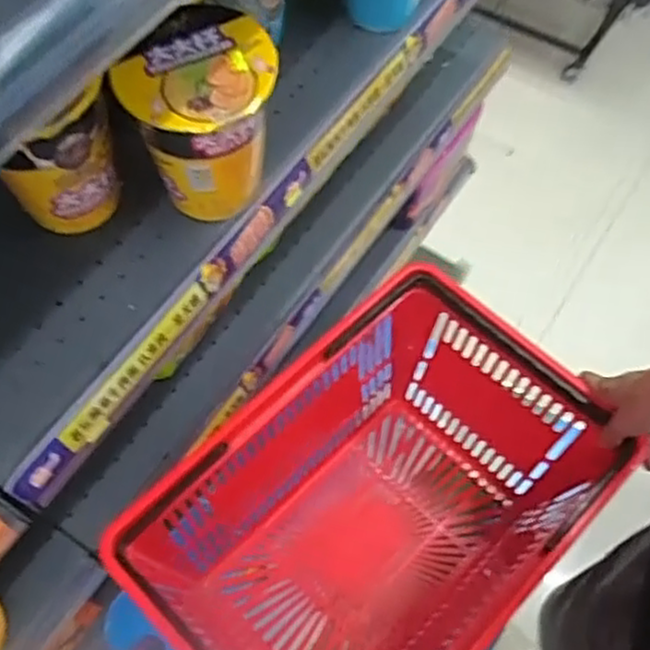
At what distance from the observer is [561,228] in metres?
2.040

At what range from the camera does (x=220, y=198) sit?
2.024 ft

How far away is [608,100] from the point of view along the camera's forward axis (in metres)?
1.974

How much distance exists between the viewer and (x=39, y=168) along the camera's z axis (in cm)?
53.3

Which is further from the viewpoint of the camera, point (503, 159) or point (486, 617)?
point (503, 159)

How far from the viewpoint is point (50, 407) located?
1.807 feet

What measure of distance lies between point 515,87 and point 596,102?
9.92 inches

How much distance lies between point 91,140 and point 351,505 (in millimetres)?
575

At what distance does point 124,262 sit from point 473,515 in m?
0.567

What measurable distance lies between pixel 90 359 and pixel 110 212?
134 mm

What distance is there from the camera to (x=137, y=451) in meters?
0.790

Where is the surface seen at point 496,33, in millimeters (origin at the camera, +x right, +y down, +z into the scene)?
(439, -746, 1912)

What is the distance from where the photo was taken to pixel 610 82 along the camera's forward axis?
197.3cm

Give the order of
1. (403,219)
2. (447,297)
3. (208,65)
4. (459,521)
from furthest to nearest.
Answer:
1. (403,219)
2. (459,521)
3. (447,297)
4. (208,65)

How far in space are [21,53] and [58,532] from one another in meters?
0.528

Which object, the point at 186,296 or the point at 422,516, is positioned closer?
the point at 186,296

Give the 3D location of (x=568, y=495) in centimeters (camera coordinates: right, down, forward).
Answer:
(26.1, 18.4, 76.7)

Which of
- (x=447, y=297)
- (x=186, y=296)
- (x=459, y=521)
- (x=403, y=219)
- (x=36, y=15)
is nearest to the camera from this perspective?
(x=36, y=15)

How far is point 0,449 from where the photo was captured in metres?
0.531

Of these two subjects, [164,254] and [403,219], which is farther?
[403,219]

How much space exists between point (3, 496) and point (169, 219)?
10.54 inches

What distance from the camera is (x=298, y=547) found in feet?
2.944

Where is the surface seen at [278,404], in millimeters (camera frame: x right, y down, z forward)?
(-49, 85, 757)
